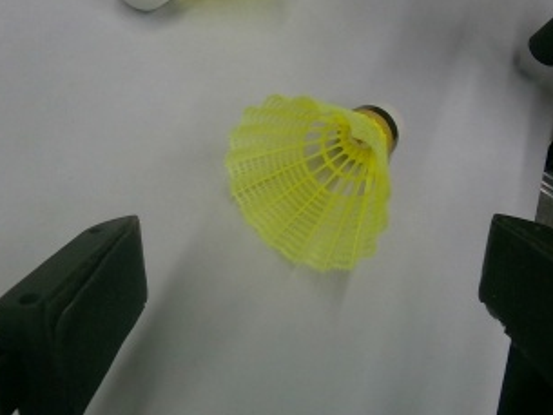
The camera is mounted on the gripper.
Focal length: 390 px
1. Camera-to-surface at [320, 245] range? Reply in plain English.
157 mm.
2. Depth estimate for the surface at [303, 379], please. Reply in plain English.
The depth is 146 mm.
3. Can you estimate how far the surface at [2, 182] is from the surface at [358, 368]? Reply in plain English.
It's about 149 mm.
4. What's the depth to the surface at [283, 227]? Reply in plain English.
163 mm.
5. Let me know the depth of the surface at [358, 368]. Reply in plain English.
Approximately 154 mm.
